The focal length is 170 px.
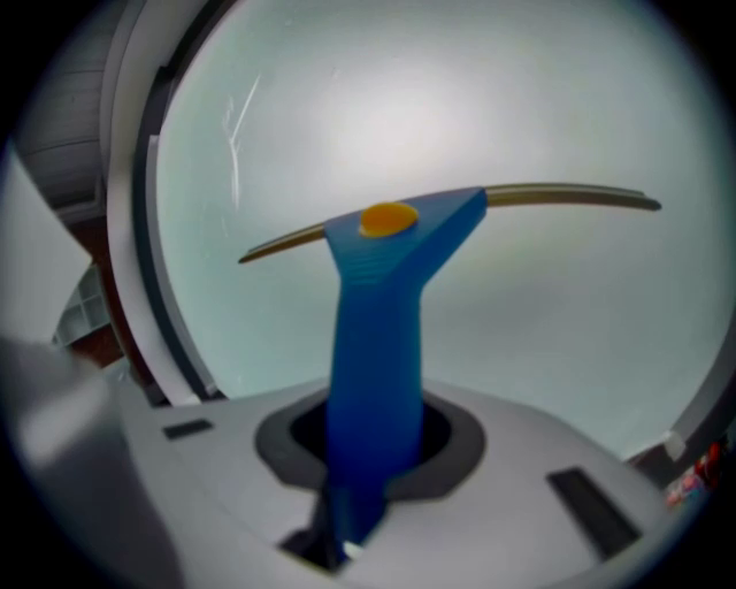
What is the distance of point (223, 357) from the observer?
0.36 metres

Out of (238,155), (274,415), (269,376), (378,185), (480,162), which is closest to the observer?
(274,415)

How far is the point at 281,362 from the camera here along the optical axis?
0.22 m

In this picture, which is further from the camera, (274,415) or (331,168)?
(331,168)

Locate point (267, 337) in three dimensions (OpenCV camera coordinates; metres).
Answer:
(-0.143, 0.066, 0.211)

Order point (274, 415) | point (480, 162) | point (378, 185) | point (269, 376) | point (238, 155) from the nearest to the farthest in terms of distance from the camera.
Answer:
point (274, 415), point (480, 162), point (378, 185), point (238, 155), point (269, 376)

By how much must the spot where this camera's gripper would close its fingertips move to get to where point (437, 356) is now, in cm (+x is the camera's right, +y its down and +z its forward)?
(5.8, -0.1, 1.8)

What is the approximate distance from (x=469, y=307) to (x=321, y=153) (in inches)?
6.06

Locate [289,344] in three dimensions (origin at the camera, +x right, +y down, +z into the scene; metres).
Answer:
(-0.101, 0.067, 0.193)

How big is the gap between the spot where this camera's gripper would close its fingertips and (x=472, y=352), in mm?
81

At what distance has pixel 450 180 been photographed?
0.09m

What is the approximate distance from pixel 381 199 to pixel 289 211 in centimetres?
8.4

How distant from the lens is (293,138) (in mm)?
111

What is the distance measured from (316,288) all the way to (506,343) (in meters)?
0.16

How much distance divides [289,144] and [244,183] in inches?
2.98

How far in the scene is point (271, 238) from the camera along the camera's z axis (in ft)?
0.50

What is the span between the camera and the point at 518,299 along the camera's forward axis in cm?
9.1

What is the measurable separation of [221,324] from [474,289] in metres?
0.42

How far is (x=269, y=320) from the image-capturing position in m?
0.19

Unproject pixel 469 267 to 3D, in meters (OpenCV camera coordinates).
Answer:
(0.060, -0.013, 0.098)

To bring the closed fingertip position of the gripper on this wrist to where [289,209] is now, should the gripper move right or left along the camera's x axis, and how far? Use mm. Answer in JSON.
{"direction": "left", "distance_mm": 65}

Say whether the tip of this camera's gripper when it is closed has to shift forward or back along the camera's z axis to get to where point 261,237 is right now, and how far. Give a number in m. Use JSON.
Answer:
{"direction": "forward", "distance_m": 0.050}

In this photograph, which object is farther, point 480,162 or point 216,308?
point 216,308

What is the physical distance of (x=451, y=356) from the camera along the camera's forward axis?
0.395 feet

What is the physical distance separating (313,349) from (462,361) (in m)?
0.15

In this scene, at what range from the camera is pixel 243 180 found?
14.5 cm

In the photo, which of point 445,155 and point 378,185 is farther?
point 378,185
